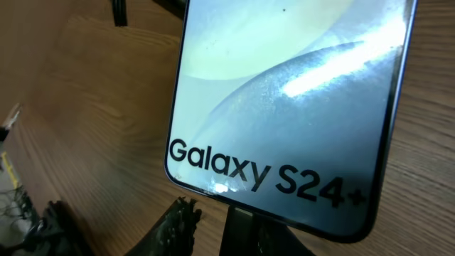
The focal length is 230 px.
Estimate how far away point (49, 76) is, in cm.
63.1
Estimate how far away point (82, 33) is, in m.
0.601
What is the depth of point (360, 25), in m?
0.064
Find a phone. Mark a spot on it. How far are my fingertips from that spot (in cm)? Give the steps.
Where the fingertips would meet: pixel (224, 211), depth: about 9.5 cm
Phone: pixel (291, 63), depth: about 7.2 cm
Forward = object depth - fingertip depth = 7.2 - 9.5 = -2.3 cm
Right of the fingertips: about 2.1 cm
Down from the fingertips: about -5.5 cm
Total distance = sqrt(forward^2 + right^2 + down^2) = sqrt((-2.3)^2 + 2.1^2 + (-5.5)^2) = 6.3 cm
